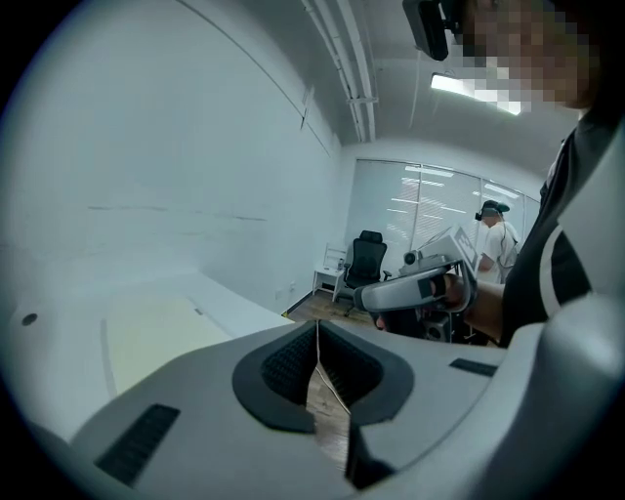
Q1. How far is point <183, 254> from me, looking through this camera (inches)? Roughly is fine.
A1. Around 22 inches.

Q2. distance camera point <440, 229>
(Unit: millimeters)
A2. Around 1861 millimeters.

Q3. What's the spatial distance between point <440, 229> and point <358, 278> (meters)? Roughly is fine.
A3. Around 1.51 meters.

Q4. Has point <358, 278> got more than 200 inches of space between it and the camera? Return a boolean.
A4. False

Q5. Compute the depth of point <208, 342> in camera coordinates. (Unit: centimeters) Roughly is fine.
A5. Around 25 centimeters.

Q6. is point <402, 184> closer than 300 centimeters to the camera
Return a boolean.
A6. True

